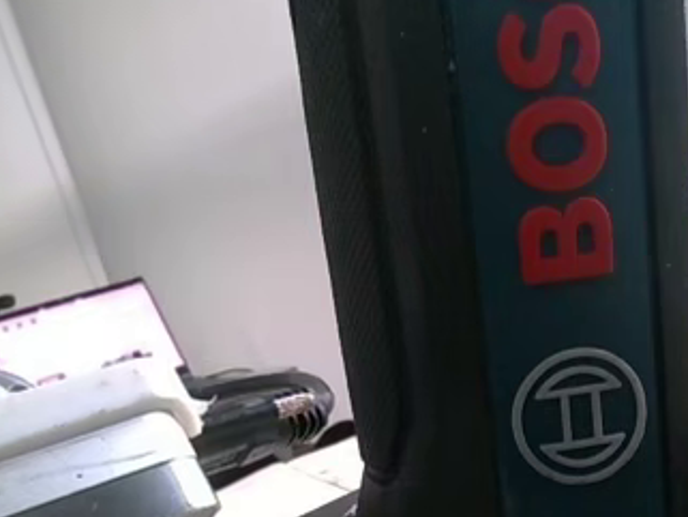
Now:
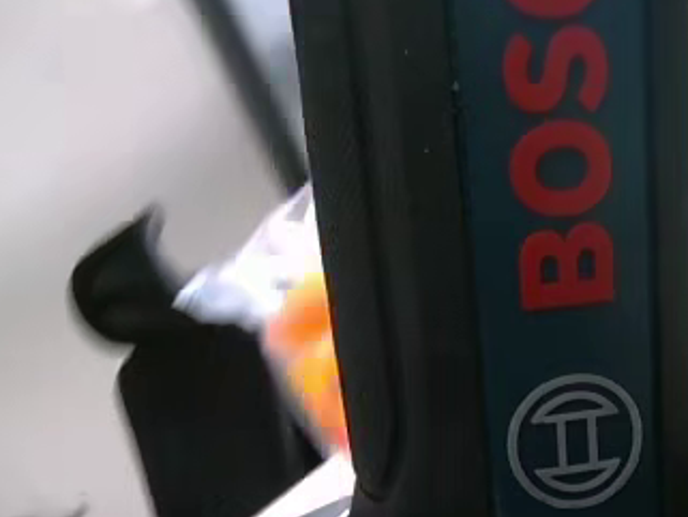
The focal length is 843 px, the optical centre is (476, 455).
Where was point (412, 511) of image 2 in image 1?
on the gripper
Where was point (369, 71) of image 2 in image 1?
on the gripper
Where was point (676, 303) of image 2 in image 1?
on the gripper
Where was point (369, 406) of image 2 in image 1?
on the gripper
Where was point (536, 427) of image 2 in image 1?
moved
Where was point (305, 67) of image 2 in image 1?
on the gripper
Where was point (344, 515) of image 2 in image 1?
on the gripper
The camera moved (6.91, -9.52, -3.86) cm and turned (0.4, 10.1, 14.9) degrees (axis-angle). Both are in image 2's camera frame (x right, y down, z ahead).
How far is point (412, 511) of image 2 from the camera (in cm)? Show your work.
Same point in image 1: it moves with the camera, so can't triangulate
Depth ≈ 7.3 cm
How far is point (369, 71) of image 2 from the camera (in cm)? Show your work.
Same point in image 1: it moves with the camera, so can't triangulate
Depth ≈ 6.2 cm
